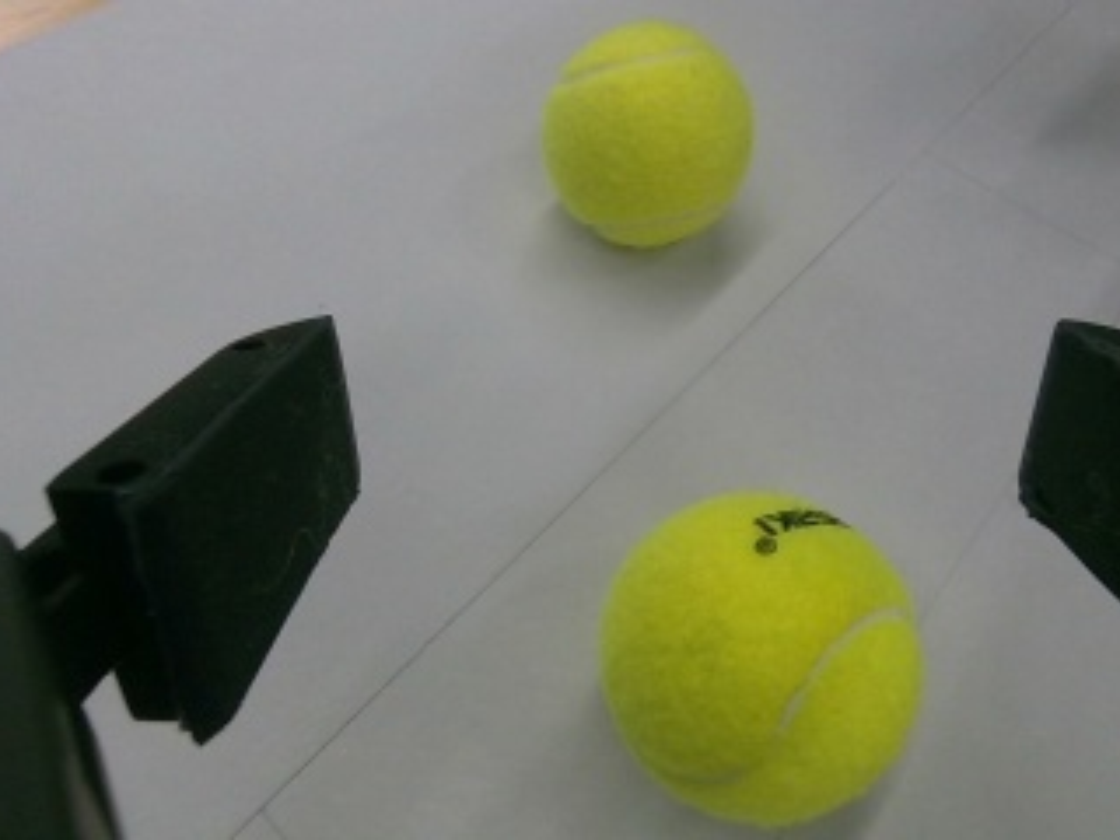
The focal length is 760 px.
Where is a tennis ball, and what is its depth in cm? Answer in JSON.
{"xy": [761, 666], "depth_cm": 13.1}
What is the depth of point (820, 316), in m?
0.253
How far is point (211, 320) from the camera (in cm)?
23.7
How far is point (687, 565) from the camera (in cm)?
14.3
